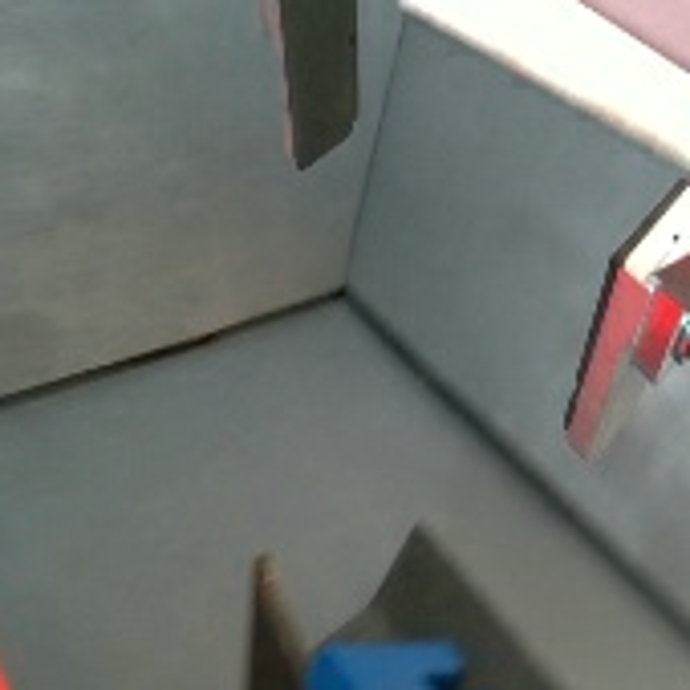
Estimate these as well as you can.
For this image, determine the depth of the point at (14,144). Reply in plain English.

Seen from the camera, the point at (14,144) lies at a depth of 16.1 inches.

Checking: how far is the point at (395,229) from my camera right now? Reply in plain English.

From the viewpoint of this photo, the point at (395,229) is 20.9 inches away.

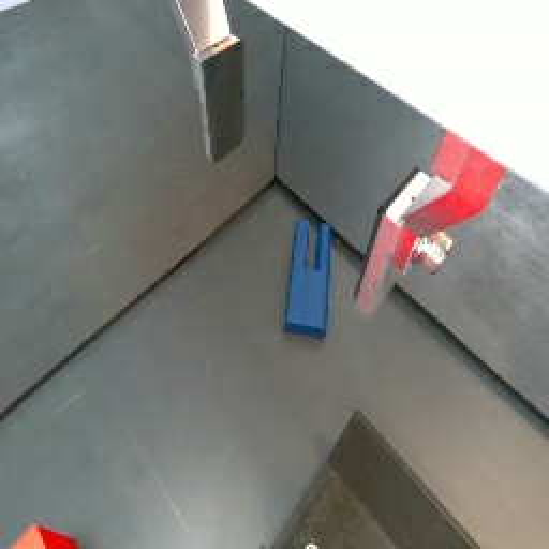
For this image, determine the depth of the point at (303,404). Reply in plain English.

Seen from the camera, the point at (303,404) lies at a depth of 11.4 inches.

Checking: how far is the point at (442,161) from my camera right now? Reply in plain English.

From the viewpoint of this photo, the point at (442,161) is 3.7 inches away.

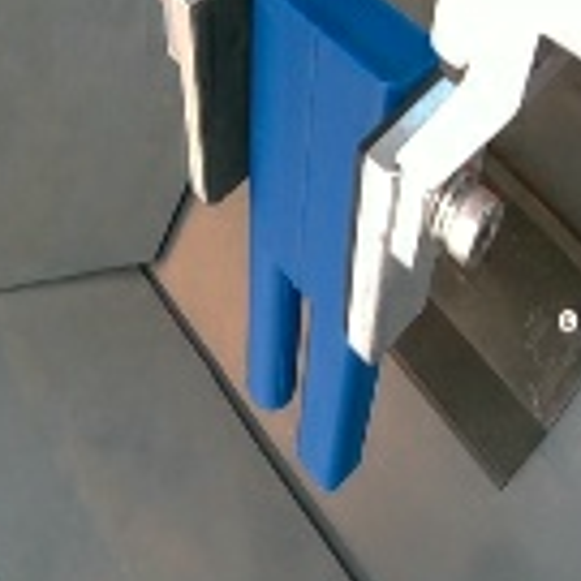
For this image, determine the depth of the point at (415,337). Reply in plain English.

Seen from the camera, the point at (415,337) lies at a depth of 16.3 inches.

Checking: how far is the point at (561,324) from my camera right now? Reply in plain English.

From the viewpoint of this photo, the point at (561,324) is 15.0 inches away.

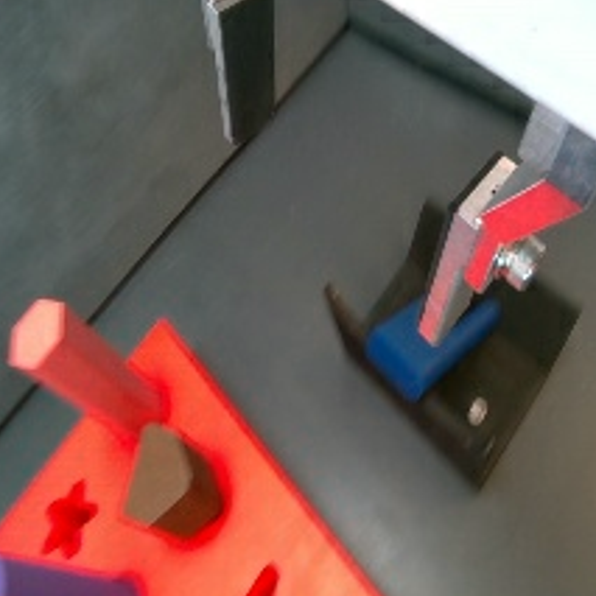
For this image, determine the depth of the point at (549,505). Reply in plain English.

Seen from the camera, the point at (549,505) lies at a depth of 10.5 inches.

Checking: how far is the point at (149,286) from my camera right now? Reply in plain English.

From the viewpoint of this photo, the point at (149,286) is 16.9 inches away.

